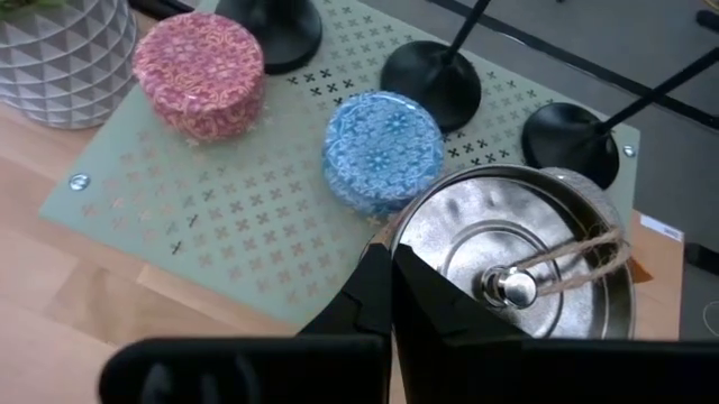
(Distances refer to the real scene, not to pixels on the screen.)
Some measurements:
The distance separating pixel (344, 55) and pixel (642, 35) is roughly 2.230 meters.
In camera coordinates, the silver tin at (522, 264) has a depth of 0.123 meters.
From where the picture was taken, pixel (344, 55) is about 0.246 meters away.
Between the silver tin at (522, 264) and the blue candle at (382, 134), the distance is 0.095 meters.
